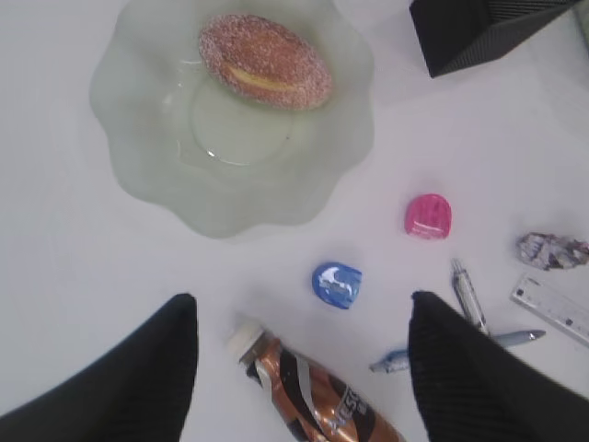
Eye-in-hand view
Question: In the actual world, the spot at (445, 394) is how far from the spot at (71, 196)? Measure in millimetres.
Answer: 371

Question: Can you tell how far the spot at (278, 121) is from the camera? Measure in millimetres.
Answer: 403

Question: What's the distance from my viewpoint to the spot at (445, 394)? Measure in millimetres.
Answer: 94

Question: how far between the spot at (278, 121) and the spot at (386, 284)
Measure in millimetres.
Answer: 174

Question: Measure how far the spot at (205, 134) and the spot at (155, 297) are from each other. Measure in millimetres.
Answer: 147

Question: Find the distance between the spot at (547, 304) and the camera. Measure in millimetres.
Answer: 412

